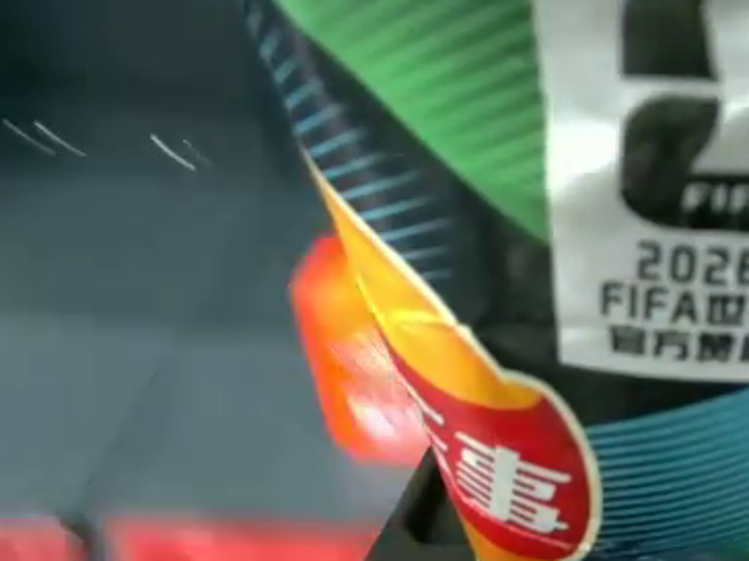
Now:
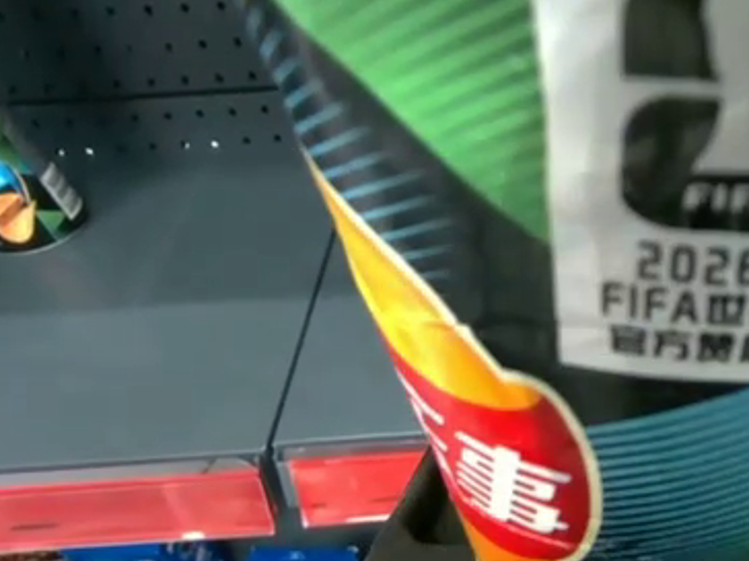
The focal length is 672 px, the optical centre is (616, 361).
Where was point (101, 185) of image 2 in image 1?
[19, 178]
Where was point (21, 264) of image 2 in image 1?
out of view
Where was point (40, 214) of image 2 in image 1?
out of view
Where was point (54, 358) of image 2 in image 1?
out of view
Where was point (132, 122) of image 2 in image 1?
[68, 119]
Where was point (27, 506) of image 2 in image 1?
out of view
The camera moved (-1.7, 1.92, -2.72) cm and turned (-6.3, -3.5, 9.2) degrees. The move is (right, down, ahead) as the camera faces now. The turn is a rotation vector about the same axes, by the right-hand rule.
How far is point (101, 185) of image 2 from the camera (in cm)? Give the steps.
Match in image 1: (19, 178)
Lens distortion: too large to triangulate
Depth by eye: about 49.4 cm
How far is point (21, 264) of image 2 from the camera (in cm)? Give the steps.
Match in image 1: out of view, so can't triangulate
Depth by eye: about 44.5 cm
